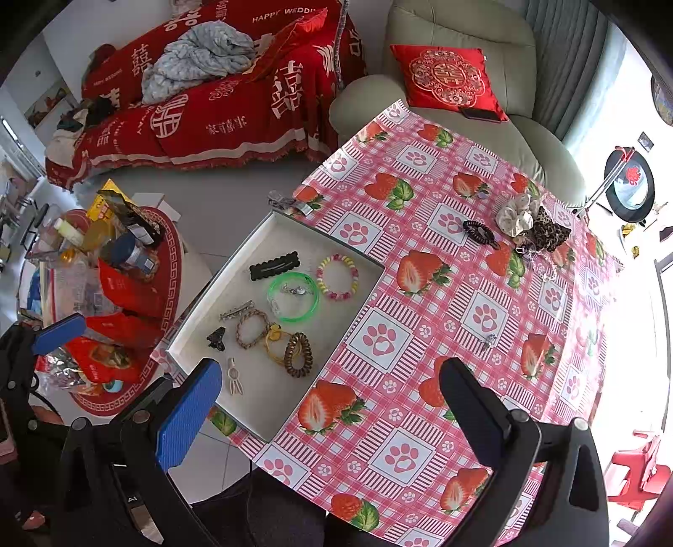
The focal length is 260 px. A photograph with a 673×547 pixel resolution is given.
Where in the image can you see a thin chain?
(543,265)

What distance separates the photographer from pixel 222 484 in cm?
73.2

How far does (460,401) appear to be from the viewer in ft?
0.27

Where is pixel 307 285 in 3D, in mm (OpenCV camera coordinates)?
(-33, -4, 390)

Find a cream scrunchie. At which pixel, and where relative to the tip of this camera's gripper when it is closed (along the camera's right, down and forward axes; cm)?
[515, 217], offset (35.5, -17.1, 26.0)

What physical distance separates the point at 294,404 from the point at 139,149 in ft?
5.45

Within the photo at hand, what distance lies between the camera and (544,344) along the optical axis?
1.074ft

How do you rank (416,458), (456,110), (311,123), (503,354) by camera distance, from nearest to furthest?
(416,458)
(503,354)
(456,110)
(311,123)

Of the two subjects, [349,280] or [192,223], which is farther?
[192,223]

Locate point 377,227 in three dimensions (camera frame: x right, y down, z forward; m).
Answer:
(0.081, -0.101, 0.427)

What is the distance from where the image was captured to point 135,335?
1.599ft

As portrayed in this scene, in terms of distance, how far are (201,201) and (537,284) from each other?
4.595ft

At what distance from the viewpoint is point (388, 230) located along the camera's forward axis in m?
0.42

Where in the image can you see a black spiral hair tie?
(480,232)

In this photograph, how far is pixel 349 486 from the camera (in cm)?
28.4

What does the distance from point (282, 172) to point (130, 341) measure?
3.360 feet

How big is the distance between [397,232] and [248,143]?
3.201ft

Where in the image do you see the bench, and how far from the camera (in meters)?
(421, 328), 0.360 meters

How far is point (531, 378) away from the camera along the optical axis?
31.1 cm

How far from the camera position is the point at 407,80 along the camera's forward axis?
0.75 metres

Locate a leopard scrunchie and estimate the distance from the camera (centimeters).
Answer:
[549,234], 36.9 centimeters

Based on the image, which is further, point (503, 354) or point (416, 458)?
point (503, 354)
